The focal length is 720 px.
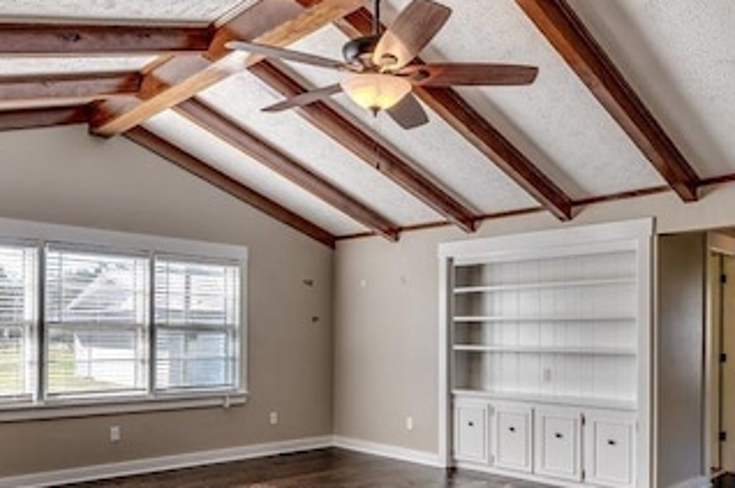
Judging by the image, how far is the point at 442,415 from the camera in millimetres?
6859

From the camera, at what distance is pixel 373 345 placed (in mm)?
7727

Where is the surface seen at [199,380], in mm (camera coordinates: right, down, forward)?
(-1669, 1366, 6943)

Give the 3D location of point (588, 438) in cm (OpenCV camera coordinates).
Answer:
(183, 163, 590)

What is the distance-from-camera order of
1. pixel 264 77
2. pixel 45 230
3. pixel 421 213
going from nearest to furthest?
pixel 264 77
pixel 45 230
pixel 421 213

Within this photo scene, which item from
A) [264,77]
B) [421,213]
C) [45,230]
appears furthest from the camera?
[421,213]

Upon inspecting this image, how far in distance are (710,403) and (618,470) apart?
142cm

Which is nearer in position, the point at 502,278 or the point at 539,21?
the point at 539,21

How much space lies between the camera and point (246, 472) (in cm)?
641

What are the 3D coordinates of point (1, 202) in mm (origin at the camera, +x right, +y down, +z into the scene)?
(-2947, -320, 5712)

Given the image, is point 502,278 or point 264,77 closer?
point 264,77

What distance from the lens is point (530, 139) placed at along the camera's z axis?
5.37m

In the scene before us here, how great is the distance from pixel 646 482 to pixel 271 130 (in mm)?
4121

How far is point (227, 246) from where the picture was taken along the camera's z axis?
7.23m

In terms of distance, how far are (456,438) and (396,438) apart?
2.59 ft

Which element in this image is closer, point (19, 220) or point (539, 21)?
point (539, 21)

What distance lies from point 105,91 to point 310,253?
3294mm

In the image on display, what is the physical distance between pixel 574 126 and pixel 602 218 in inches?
47.8

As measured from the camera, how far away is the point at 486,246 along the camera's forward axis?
6708 millimetres

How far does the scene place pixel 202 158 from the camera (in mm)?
6984

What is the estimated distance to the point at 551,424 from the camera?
614 cm

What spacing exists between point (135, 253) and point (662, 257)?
4510 mm

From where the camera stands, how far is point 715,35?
156 inches
